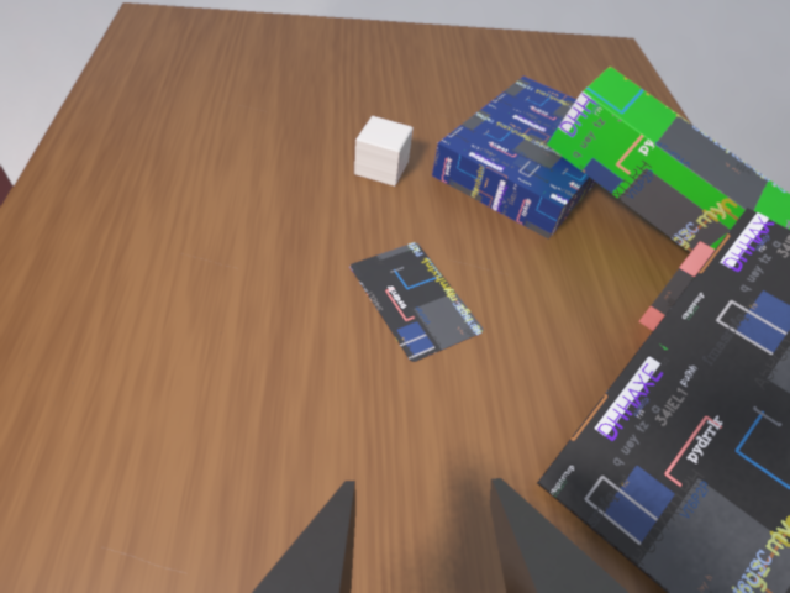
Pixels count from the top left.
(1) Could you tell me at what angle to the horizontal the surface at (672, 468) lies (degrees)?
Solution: about 21 degrees
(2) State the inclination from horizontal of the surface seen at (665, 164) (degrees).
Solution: about 90 degrees
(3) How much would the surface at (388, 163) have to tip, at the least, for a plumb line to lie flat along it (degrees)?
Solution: about 0 degrees
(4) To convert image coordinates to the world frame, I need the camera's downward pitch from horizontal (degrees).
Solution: about 51 degrees
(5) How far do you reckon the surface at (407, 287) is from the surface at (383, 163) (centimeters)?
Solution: about 10.9 centimetres
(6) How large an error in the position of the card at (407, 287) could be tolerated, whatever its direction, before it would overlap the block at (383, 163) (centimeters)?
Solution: about 6.2 centimetres
